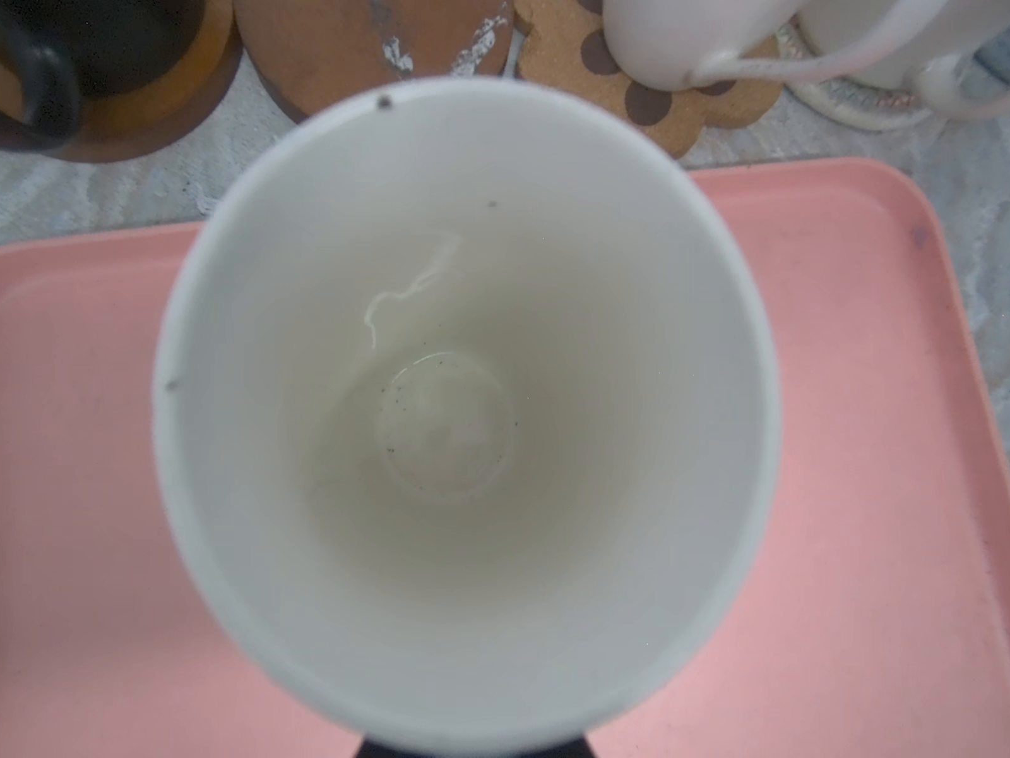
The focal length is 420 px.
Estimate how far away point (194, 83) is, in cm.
15.8
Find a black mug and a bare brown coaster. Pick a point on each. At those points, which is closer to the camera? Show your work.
Black mug: pixel (79, 48), depth ~ 13.6 cm
Bare brown coaster: pixel (327, 48), depth ~ 16.4 cm
Depths: 13.6 < 16.4
Closer to the camera: black mug
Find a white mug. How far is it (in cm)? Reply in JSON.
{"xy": [925, 67], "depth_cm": 17.5}
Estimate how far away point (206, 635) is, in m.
0.143
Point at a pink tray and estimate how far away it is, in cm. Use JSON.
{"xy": [882, 645], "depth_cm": 16.1}
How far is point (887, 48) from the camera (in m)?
0.107
